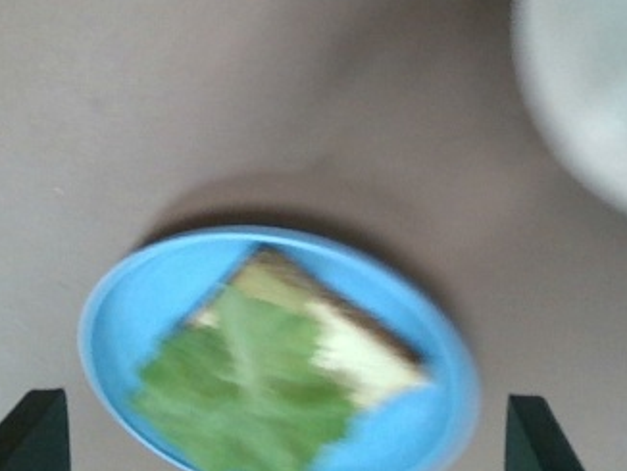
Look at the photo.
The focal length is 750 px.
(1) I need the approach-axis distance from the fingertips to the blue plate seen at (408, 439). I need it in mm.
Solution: About 226 millimeters
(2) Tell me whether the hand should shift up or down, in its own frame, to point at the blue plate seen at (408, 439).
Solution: Down
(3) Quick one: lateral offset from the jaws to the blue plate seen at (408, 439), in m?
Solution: 0.049 meters right
